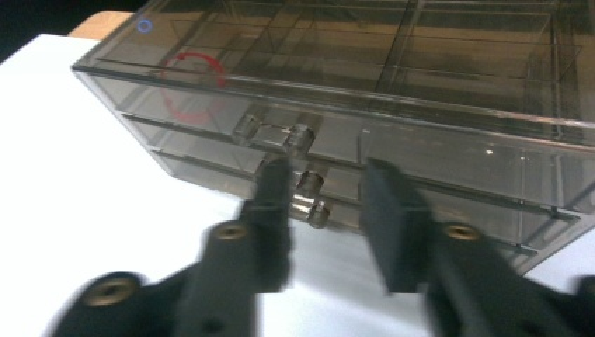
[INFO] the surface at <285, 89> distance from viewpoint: 11.9 cm
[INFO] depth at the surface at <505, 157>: 9.6 cm
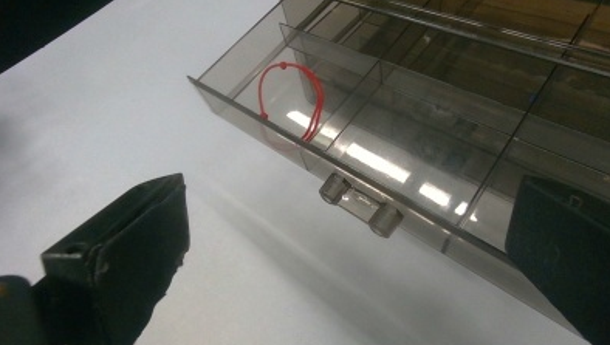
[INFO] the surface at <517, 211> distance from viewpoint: 8.5 cm
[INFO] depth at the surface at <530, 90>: 14.4 cm
